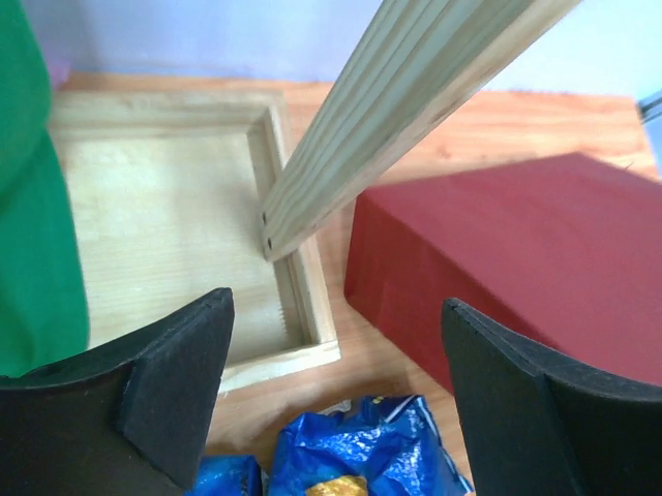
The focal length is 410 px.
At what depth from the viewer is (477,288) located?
0.809 ft

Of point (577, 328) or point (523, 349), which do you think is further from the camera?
point (577, 328)

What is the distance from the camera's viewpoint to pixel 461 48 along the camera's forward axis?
0.114m

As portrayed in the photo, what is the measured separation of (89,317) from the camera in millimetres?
305

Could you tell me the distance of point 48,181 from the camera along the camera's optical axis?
0.306 m

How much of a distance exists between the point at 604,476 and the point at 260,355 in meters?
0.305

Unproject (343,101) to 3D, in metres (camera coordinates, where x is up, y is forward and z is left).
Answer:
(0.069, 0.184, -0.003)

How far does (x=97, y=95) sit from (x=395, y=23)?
260 millimetres

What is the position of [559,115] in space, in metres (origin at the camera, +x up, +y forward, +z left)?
(0.192, 0.562, -0.312)

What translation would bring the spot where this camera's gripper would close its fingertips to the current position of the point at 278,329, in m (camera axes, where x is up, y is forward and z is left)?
(-0.049, 0.204, 0.050)

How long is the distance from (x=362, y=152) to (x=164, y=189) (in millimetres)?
234

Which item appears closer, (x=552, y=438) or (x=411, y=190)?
(x=552, y=438)

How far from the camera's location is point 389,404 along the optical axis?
320 millimetres

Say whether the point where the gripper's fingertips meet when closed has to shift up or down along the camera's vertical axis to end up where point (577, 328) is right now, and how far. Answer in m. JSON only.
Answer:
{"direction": "down", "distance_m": 0.025}

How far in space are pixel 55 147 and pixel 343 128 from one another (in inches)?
10.51

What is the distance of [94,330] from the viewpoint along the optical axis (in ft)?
0.998

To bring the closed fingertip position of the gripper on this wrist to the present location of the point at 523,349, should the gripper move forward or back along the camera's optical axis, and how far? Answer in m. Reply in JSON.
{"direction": "back", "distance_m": 0.056}

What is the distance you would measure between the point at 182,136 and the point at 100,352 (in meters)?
0.315

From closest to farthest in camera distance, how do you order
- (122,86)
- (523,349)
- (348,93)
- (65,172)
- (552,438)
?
1. (552,438)
2. (523,349)
3. (348,93)
4. (65,172)
5. (122,86)

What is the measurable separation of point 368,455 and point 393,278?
0.146m

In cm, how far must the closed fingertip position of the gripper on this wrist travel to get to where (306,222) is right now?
11.5

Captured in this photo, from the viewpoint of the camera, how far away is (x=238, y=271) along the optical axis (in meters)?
0.353

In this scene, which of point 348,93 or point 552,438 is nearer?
point 552,438

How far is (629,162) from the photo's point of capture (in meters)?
0.594

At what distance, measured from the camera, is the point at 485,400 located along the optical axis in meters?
0.103

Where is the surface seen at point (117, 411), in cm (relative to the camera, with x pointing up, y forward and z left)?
(-2.9, 7.3, 4.0)

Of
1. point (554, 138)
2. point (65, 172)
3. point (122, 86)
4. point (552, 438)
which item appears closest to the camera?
point (552, 438)
